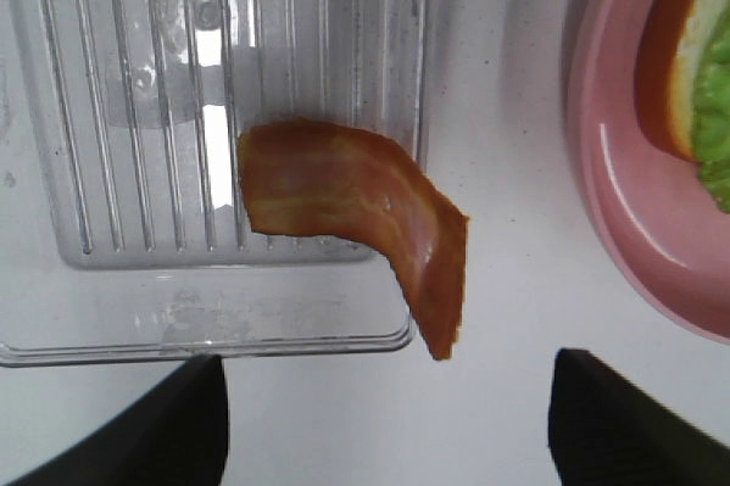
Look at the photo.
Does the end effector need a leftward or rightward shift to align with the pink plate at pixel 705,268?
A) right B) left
A) right
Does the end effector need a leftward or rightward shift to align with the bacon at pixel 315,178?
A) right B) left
B) left
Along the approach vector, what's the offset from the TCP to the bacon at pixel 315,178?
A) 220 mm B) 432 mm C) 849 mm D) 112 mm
D) 112 mm
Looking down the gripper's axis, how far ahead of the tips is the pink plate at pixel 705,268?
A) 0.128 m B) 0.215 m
A) 0.128 m
